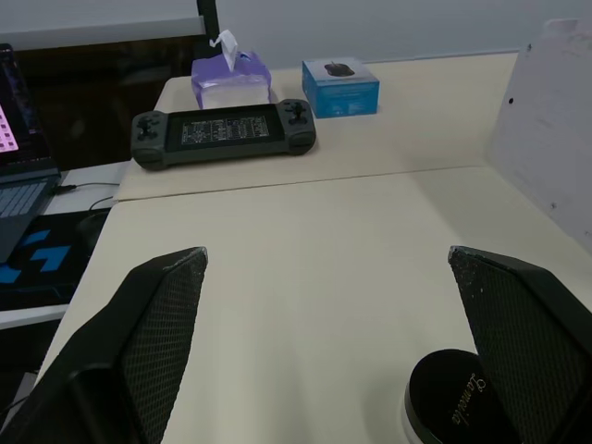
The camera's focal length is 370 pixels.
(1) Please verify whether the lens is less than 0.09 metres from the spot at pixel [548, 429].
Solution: Yes.
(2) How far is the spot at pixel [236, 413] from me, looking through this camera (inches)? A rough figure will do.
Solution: Somewhere near 7 inches.
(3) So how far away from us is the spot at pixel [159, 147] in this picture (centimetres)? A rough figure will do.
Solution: It's 38 centimetres away.
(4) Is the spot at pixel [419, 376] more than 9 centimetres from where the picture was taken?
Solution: Yes.
